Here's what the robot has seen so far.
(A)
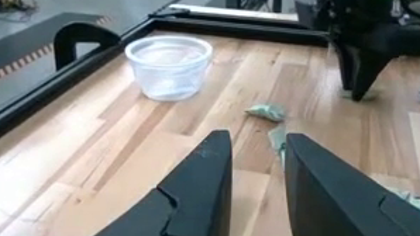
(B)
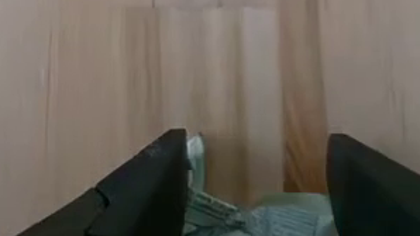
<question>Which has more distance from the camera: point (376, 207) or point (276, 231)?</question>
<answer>Of point (276, 231) and point (376, 207), the more distant from the viewpoint is point (276, 231).</answer>
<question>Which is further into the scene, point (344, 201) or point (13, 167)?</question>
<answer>Ranking point (344, 201) and point (13, 167) by depth, the farther comes out as point (13, 167).</answer>
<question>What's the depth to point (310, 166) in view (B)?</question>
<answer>From where the picture was taken, point (310, 166) in view (B) is about 12.1cm away.</answer>
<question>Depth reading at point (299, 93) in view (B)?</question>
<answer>From the lens, point (299, 93) in view (B) is about 12.3cm away.</answer>
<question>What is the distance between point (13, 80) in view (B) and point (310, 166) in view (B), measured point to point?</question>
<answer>Between point (13, 80) in view (B) and point (310, 166) in view (B), the distance is 8.3cm.</answer>
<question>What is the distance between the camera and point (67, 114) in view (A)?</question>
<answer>Point (67, 114) in view (A) lies at roughly 51.8cm from the camera.</answer>
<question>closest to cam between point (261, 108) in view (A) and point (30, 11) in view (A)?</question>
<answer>The nearer to the camera, of point (261, 108) in view (A) and point (30, 11) in view (A), is point (261, 108) in view (A).</answer>
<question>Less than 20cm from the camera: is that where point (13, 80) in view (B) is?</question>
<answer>Yep</answer>
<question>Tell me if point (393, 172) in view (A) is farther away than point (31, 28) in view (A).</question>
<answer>Nope</answer>
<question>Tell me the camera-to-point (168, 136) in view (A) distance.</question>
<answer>Looking through the camera, point (168, 136) in view (A) is about 47.7cm away.</answer>
